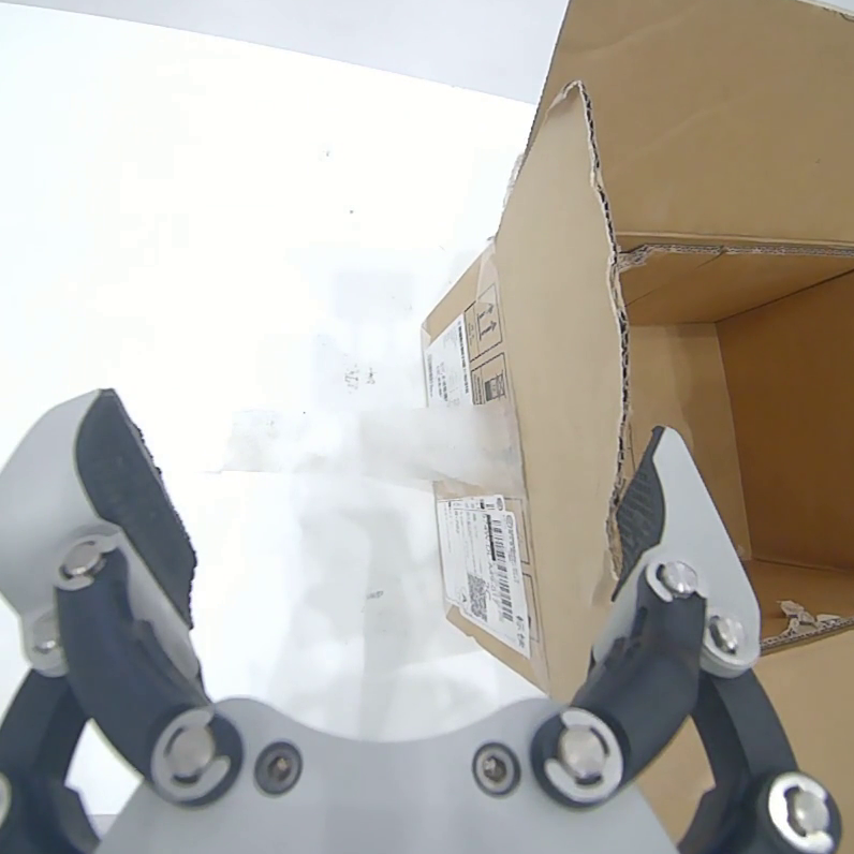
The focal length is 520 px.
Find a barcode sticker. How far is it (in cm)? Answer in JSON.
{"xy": [481, 554], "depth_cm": 29.8}
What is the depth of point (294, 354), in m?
0.396
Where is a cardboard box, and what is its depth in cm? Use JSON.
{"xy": [734, 160], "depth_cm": 26.1}
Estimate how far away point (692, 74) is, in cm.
22.4
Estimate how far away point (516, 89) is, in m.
1.215
